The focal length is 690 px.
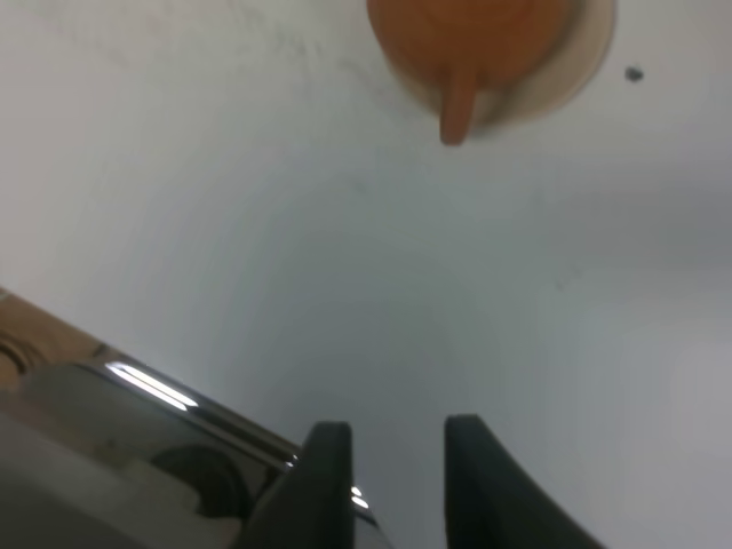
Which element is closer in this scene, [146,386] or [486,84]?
[486,84]

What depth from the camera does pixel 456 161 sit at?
34.7 cm

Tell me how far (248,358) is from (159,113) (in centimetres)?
13.9

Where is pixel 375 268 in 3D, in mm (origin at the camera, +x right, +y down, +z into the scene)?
(6, -6, 351)

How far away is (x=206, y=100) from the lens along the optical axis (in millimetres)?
368

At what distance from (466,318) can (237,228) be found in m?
0.128

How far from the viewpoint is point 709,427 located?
1.063 ft

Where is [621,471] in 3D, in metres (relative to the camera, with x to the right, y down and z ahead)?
(0.122, 0.091, 0.329)

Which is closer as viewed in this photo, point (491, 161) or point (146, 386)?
point (491, 161)

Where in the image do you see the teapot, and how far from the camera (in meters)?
[469, 28], 0.282 meters

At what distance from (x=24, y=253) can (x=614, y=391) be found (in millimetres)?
316

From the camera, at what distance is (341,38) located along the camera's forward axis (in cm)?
35.9

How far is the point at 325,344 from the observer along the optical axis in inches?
13.90

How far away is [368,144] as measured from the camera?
354 mm

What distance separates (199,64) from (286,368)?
0.550 feet

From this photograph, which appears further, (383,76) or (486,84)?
(383,76)

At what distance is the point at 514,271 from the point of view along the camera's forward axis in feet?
1.117

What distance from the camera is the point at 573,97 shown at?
339 mm
